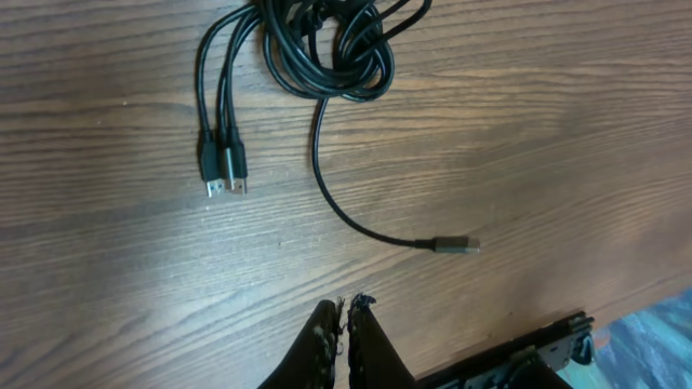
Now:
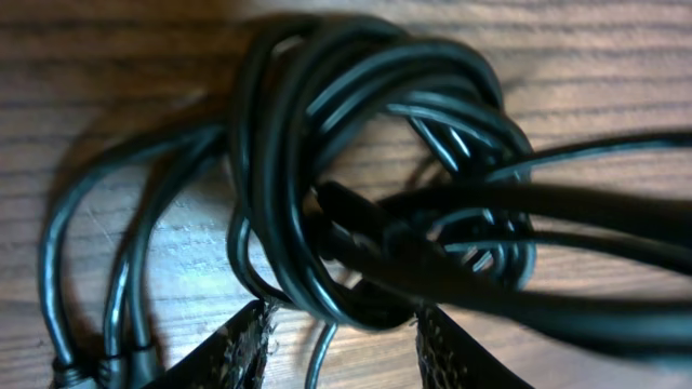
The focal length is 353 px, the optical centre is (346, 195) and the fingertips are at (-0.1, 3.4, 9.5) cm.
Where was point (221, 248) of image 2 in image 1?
[259, 77]
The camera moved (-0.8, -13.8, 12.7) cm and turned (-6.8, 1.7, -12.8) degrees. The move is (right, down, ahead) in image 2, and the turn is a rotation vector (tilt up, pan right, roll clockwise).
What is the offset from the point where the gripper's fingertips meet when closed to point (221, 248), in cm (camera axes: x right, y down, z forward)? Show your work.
Match in image 1: (259, 77)
Lens distortion: small
Corrected for the turn = (259, 77) rotated by (6.8, -1.7, 12.8) degrees = (278, 9)
Parallax in y = 9 - 248 = -239 px
Pixels from centre = 9 - 195 = -186 px
Depth = (focal length * move down - pixels from centre * move ahead) / parallax = (353 * (-13.8) - (-186) * 12.7) / (-239) = (-4871.4 - (-2362.2)) / (-239) = -2509.2 / (-239) = 10.5 cm
Right of the camera = (x - centre x) * depth / focal length = (221 - 346) * 10.5 / 353 = -3.7 cm
Down from the camera = (y - centre y) * depth / focal length = (248 - 195) * 10.5 / 353 = 1.6 cm
From the fingertips = (right, down, depth) - fingertips = (-3.7, 1.6, 10.5) - (-0.1, 3.4, 9.5) = (-3.6, -1.8, 1.0) cm
Is that point where the fingertips would close? no
